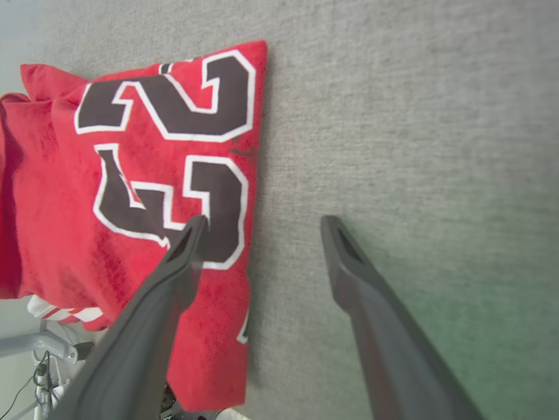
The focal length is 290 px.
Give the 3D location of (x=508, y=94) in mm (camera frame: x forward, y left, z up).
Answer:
(83, -65, 33)

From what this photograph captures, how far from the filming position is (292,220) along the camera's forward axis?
115mm

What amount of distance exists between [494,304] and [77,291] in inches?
7.34

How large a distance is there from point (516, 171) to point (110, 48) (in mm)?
230

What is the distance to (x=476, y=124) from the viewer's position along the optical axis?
86mm

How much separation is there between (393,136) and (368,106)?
0.014 m

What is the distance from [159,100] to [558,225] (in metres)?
0.140

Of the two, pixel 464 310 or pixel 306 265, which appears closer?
pixel 464 310

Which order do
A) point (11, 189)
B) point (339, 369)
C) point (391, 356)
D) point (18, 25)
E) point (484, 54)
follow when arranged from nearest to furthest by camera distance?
point (391, 356) < point (484, 54) < point (339, 369) < point (11, 189) < point (18, 25)

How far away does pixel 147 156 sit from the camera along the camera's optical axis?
0.111m

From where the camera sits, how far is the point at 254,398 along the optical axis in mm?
130

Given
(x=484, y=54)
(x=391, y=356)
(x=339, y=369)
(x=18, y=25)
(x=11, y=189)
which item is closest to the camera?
(x=391, y=356)

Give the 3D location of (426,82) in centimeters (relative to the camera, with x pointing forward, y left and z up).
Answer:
(9.2, -4.7, 4.1)

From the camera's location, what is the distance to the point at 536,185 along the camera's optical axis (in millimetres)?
80

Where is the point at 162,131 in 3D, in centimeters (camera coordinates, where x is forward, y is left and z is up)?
(11.3, 4.7, 3.2)

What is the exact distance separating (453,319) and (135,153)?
0.127m

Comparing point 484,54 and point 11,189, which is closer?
point 484,54

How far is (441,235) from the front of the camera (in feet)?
0.298

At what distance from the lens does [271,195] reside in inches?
4.68

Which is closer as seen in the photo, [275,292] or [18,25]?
[275,292]

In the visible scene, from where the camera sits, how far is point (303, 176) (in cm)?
11.2

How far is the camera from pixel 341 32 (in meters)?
0.106

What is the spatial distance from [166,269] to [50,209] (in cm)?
12.2
